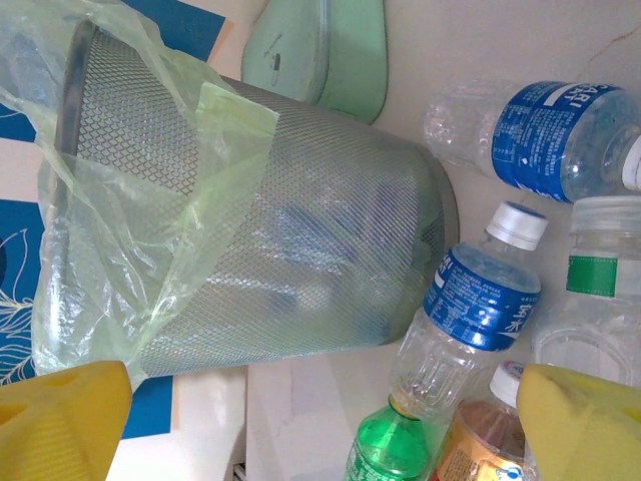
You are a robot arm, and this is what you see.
farther from viewpoint the spot at [552, 88] vs the spot at [77, 286]: the spot at [552, 88]
camera range to the spot at [182, 364]: 0.247m
farther from camera (the spot at [530, 131] vs the spot at [434, 268]): the spot at [434, 268]
